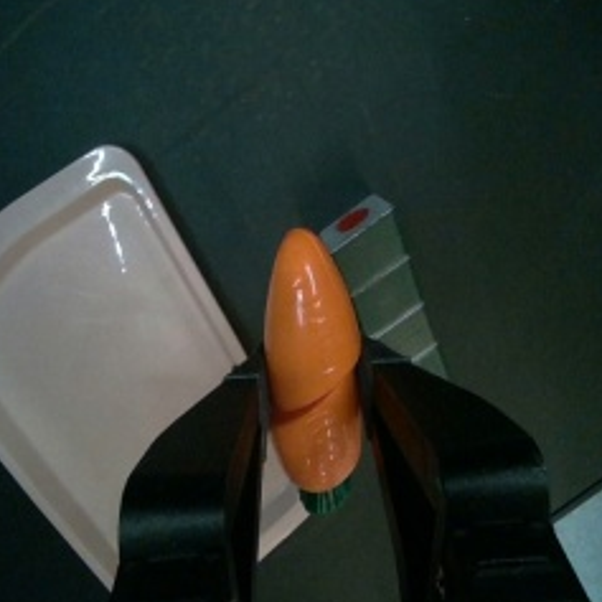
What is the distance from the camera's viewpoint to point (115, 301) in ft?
0.692

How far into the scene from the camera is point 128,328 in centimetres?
21.6

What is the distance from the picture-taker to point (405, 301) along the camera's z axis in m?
0.204

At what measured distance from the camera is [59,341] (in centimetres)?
21.4

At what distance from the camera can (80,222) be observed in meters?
0.199

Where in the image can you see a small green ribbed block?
(397,288)

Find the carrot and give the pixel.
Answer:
(316, 356)

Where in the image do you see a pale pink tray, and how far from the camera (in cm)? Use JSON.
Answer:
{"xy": [90, 326], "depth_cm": 21.3}

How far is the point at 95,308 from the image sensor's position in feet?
0.692

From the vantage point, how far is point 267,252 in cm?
22.4

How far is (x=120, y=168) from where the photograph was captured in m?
0.192
